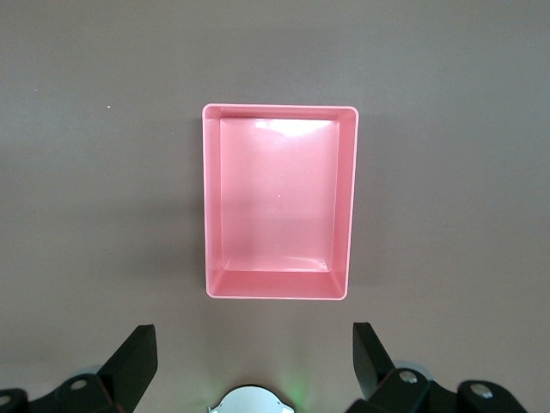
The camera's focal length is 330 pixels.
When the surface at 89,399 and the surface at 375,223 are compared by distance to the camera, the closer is the surface at 89,399.
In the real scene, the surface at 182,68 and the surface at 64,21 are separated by 21.6 centimetres, point to point.
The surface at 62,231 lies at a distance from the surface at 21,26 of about 36.8 centimetres.
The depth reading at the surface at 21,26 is 57.3 centimetres.
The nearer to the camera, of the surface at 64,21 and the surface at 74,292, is the surface at 64,21.
